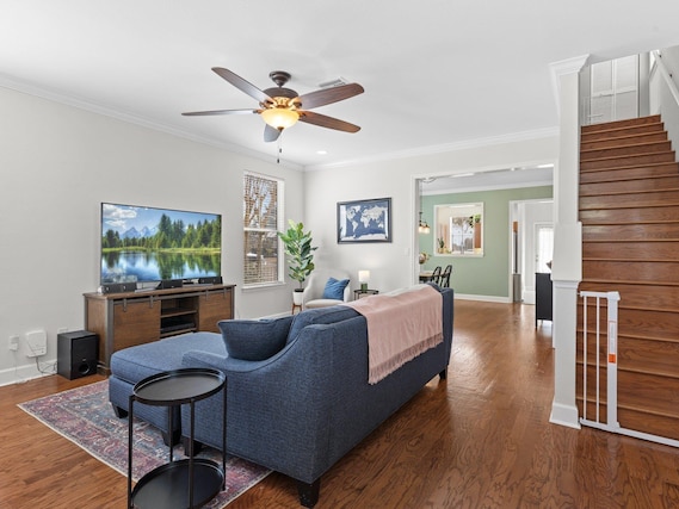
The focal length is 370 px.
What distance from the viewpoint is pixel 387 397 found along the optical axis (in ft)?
7.76

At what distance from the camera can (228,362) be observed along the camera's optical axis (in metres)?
1.97

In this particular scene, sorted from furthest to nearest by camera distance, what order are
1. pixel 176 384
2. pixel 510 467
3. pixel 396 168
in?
pixel 396 168 → pixel 510 467 → pixel 176 384

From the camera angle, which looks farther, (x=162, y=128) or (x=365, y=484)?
(x=162, y=128)

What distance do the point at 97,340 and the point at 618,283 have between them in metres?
4.62

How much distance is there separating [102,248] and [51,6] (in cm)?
227

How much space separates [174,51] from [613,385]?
3943 mm

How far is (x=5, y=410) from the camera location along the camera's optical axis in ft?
9.15

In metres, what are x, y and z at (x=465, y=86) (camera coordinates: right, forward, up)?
(1.19, 3.50, 1.58)

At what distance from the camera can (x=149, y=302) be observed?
12.8 ft

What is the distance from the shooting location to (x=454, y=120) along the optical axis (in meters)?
4.41

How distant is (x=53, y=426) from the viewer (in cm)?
253

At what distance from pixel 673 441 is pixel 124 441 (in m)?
3.35

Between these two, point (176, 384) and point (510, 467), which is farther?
point (510, 467)

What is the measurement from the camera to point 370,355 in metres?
2.10

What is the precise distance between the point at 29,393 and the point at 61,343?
53 centimetres

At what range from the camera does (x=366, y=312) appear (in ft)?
7.13

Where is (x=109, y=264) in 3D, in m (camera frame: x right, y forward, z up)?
(-2.42, 3.97, -0.10)

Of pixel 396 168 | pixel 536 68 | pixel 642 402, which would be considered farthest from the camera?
pixel 396 168

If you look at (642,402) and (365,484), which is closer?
(365,484)

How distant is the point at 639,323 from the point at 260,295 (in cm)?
468

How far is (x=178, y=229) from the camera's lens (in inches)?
182

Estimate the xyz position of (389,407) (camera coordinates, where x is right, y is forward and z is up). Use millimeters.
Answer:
(325, 2420, -989)
